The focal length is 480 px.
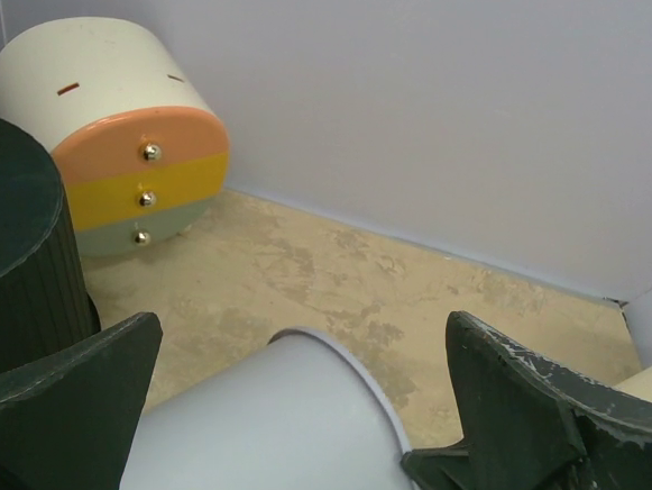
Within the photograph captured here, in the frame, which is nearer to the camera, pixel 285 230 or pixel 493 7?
pixel 493 7

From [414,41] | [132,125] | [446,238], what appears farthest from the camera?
[446,238]

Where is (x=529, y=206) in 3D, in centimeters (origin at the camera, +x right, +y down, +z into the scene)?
(34.4, -6.6, 81.4)

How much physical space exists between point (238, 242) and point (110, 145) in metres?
0.294

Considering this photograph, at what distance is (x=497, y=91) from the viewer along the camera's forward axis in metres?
0.659

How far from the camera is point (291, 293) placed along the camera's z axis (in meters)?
0.725

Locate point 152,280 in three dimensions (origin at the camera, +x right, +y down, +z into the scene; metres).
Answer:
(-0.237, 0.048, 0.659)

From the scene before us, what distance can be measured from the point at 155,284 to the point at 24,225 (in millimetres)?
319

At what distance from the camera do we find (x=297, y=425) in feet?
1.259

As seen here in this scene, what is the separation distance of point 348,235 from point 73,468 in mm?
749

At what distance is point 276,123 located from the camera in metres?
0.716

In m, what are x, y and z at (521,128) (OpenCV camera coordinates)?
(0.286, -0.170, 0.703)

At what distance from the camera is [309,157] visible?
29.95 inches

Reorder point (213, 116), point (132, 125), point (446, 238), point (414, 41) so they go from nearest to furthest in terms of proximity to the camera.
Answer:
point (132, 125), point (213, 116), point (414, 41), point (446, 238)

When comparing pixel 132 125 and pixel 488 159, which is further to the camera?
pixel 488 159

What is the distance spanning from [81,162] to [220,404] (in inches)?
10.87

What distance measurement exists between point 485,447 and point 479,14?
0.593 meters

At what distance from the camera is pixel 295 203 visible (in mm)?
827

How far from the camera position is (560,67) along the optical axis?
629 mm

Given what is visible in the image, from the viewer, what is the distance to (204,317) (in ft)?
2.149

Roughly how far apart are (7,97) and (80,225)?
0.495ft

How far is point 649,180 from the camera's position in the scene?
2.498 feet
